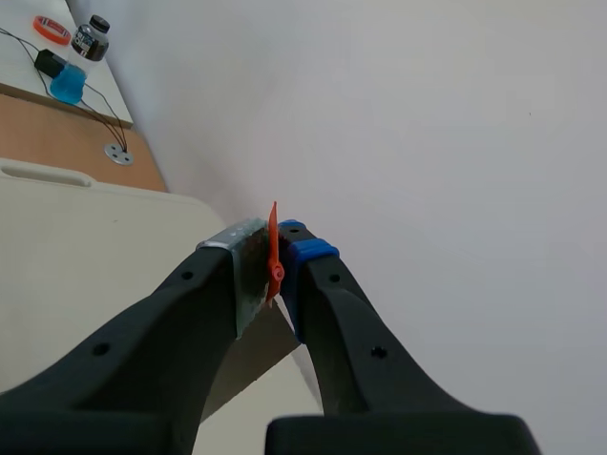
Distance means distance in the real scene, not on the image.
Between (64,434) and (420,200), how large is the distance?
0.604 m

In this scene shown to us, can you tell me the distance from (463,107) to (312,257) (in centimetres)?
55.2

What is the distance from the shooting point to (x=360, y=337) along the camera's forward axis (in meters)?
0.070

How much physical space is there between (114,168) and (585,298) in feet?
3.168

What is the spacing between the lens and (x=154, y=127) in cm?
103.9

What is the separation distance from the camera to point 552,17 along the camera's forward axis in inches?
19.37

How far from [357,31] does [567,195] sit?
0.440 metres

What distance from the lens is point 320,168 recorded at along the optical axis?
2.346ft

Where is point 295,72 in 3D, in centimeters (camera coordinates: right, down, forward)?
(-1.6, -31.3, 74.8)

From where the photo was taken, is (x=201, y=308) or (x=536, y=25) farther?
(x=536, y=25)

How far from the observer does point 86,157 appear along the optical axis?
86.8 cm

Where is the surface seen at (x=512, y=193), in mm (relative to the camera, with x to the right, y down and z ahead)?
(298, -49, 525)

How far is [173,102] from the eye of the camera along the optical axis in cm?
98.7

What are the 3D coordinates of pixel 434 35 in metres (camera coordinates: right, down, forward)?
(0.209, -0.305, 0.584)

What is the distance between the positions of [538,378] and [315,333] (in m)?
0.553

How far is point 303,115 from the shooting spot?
0.736 m

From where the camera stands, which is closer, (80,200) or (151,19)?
(80,200)

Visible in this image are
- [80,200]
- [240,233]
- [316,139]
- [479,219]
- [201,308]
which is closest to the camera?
[201,308]

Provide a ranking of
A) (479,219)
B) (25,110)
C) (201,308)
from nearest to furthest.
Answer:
1. (201,308)
2. (479,219)
3. (25,110)

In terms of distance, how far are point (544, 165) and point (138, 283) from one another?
1.839ft

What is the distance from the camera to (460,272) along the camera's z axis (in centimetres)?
56.6

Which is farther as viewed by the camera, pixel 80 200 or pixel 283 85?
pixel 283 85

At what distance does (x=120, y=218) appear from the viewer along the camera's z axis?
517 millimetres
